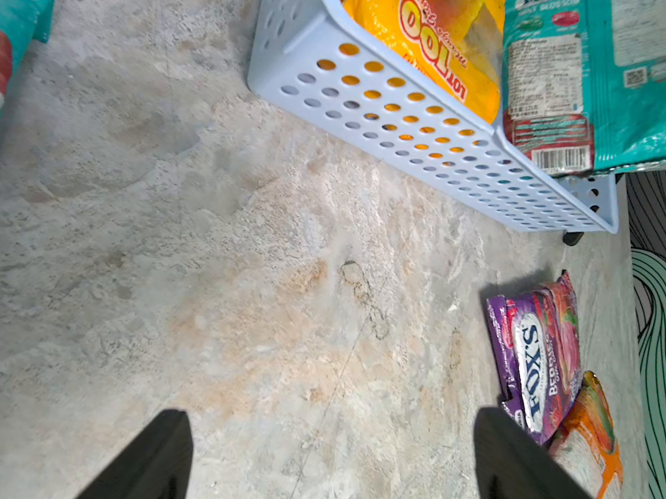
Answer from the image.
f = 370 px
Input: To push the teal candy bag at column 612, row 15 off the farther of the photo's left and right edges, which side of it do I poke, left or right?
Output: right
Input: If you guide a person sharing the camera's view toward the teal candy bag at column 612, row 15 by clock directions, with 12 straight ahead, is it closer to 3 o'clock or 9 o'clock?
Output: 3 o'clock
